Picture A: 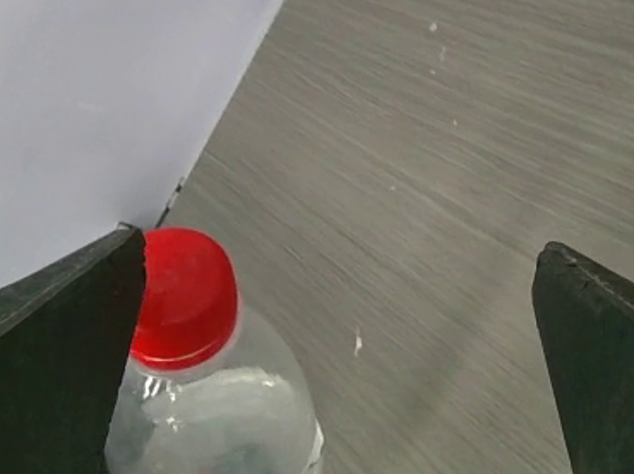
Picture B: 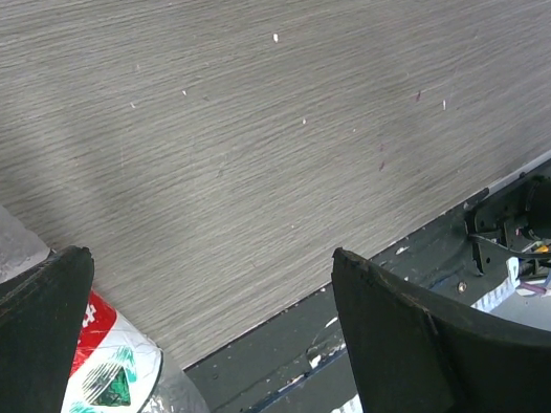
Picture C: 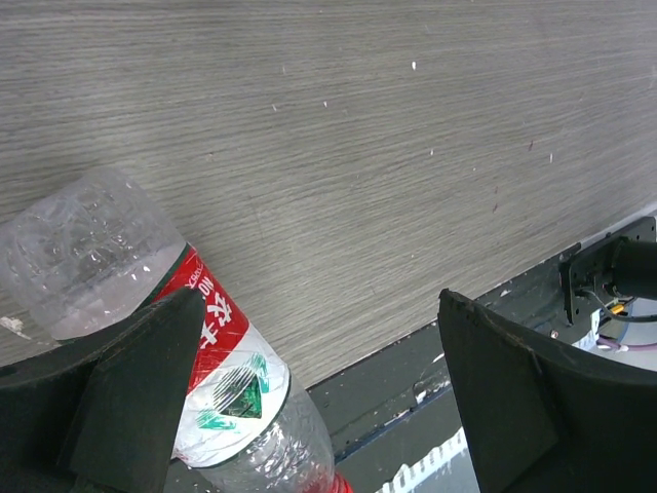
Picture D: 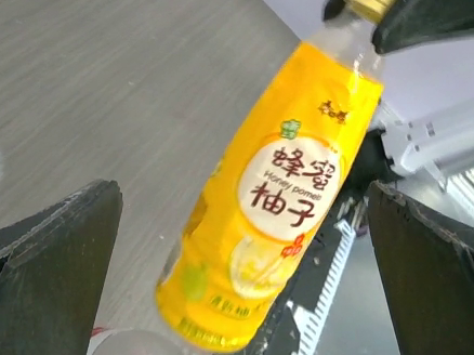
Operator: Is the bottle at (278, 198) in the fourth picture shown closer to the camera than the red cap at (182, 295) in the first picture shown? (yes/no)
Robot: No.
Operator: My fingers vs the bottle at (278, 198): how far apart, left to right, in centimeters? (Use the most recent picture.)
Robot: 1.7 centimeters to the right.
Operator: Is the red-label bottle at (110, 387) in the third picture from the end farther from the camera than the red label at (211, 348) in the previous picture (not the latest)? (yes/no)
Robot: Yes.
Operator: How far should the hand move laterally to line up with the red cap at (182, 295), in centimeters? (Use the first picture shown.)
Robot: 3.4 centimeters to the left.
